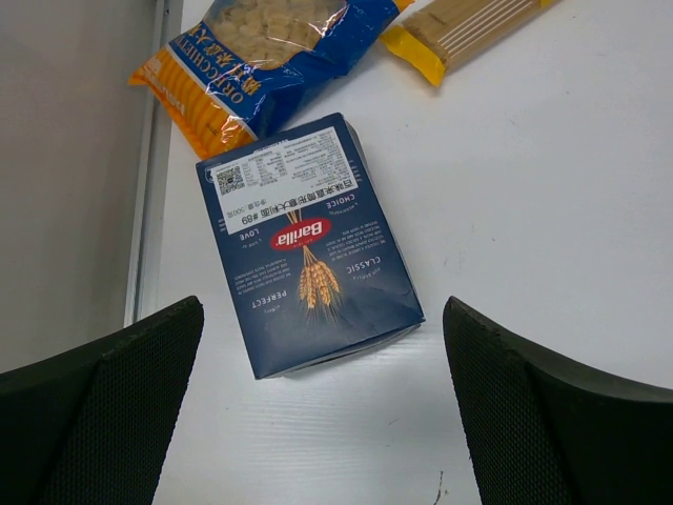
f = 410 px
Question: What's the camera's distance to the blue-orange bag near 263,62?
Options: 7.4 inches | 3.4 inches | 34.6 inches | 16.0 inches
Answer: 16.0 inches

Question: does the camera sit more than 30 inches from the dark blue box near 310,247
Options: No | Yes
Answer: No

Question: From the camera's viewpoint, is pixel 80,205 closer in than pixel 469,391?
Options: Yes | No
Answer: No

